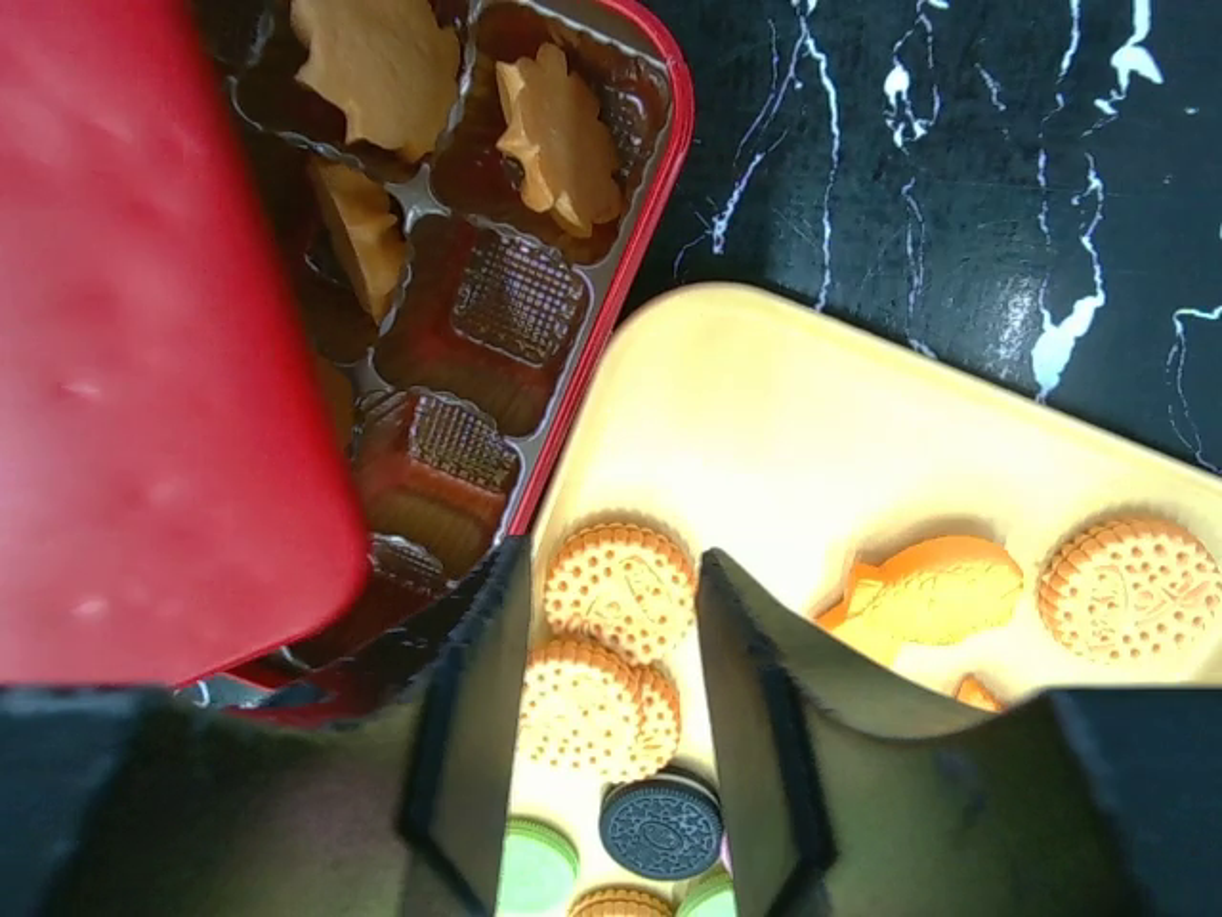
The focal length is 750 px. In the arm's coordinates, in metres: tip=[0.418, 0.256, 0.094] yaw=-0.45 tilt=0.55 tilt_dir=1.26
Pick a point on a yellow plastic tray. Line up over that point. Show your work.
Yellow plastic tray: pixel (791, 440)
Where the gripper would land: (634, 448)
Error right in the picture ≈ 0.046 m
Error up in the picture ≈ 0.003 m
Picture right, in the arm's axes = (cos(yaw), sin(yaw)) = (cos(-0.45), sin(-0.45)) = (0.900, -0.435)
Picture up, in the arm's axes = (-sin(yaw), cos(yaw)) = (0.435, 0.900)
Move = error right * picture right + error up * picture up = 0.046 * (0.900, -0.435) + 0.003 * (0.435, 0.900) = (0.043, -0.017) m
Target = tip + move = (0.418, 0.256) + (0.043, -0.017) = (0.461, 0.239) m
Distance to move = sqrt(0.043^2 + (-0.017)^2) = 0.046 m
Lined up already (within 0.02 m)? 0.046 >= 0.02, so no
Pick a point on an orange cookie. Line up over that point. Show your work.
Orange cookie: pixel (1131, 591)
Where the gripper would land: (634, 448)
Error right in the picture ≈ 0.148 m
Error up in the picture ≈ -0.040 m
Picture right, in the arm's axes = (cos(yaw), sin(yaw)) = (cos(-0.45), sin(-0.45)) = (0.900, -0.435)
Picture up, in the arm's axes = (-sin(yaw), cos(yaw)) = (0.435, 0.900)
Move = error right * picture right + error up * picture up = 0.148 * (0.900, -0.435) + (-0.040) * (0.435, 0.900) = (0.116, -0.100) m
Target = tip + move = (0.418, 0.256) + (0.116, -0.100) = (0.534, 0.156) m
Distance to move = sqrt(0.116^2 + (-0.100)^2) = 0.153 m
Lined up already (within 0.02 m)? 0.153 >= 0.02, so no
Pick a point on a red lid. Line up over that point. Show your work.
Red lid: pixel (180, 526)
Where the gripper would land: (634, 448)
Error right in the picture ≈ -0.083 m
Error up in the picture ≈ 0.010 m (measured parallel to the ground, though from here the point appears below the landing spot)
Picture right, in the arm's axes = (cos(yaw), sin(yaw)) = (cos(-0.45), sin(-0.45)) = (0.900, -0.435)
Picture up, in the arm's axes = (-sin(yaw), cos(yaw)) = (0.435, 0.900)
Move = error right * picture right + error up * picture up = -0.083 * (0.900, -0.435) + 0.010 * (0.435, 0.900) = (-0.070, 0.045) m
Target = tip + move = (0.418, 0.256) + (-0.070, 0.045) = (0.348, 0.301) m
Distance to move = sqrt((-0.070)^2 + 0.045^2) = 0.083 m
Lined up already (within 0.02 m)? 0.083 >= 0.02, so no
